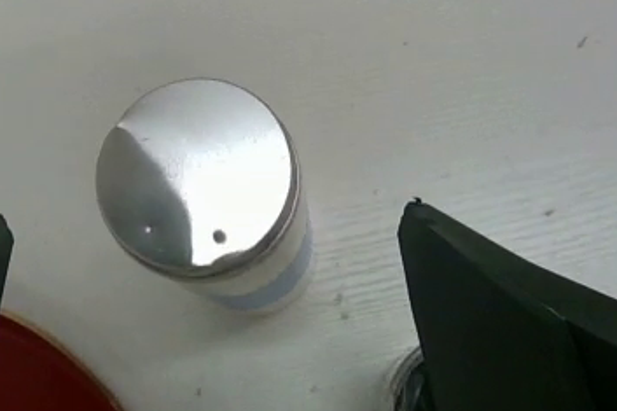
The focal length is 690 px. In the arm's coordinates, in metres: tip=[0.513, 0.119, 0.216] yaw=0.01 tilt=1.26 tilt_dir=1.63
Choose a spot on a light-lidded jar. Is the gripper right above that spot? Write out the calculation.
Light-lidded jar: pixel (200, 186)
Going straight down, the gripper lands at: (236, 264)
Offset right in the image ≈ -0.010 m
Offset up in the image ≈ 0.022 m
Image right, in the arm's axes = (cos(yaw), sin(yaw)) = (cos(0.01), sin(0.01)) = (1.000, 0.010)
Image up, in the arm's axes = (-sin(yaw), cos(yaw)) = (-0.010, 1.000)
Move = offset right × image right + offset up × image up = -0.010 × (1.000, 0.010) + 0.022 × (-0.010, 1.000) = (-0.010, 0.022) m
New position = tip + move = (0.513, 0.119) + (-0.010, 0.022) = (0.503, 0.141) m
Length of the move = √((-0.010)² + 0.022²) = 0.024 m
Lined up (within 0.02 m)? 0.024 ≥ 0.02, so no
